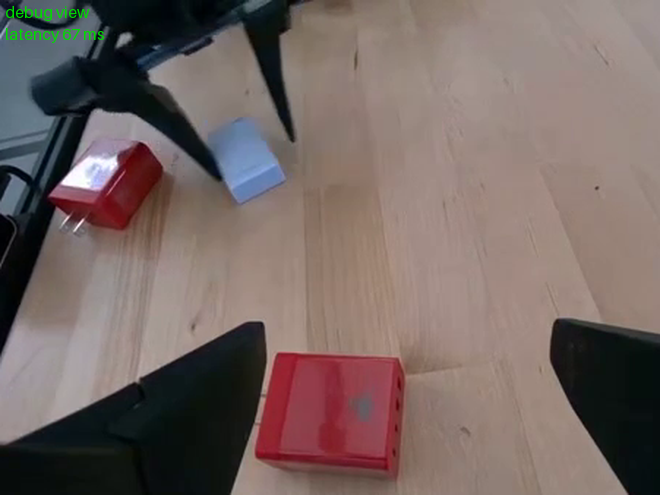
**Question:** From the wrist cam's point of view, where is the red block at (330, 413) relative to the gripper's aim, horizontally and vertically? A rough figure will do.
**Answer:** Left by 1 in and down by 3 in

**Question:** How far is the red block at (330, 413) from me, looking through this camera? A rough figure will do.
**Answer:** 8 in

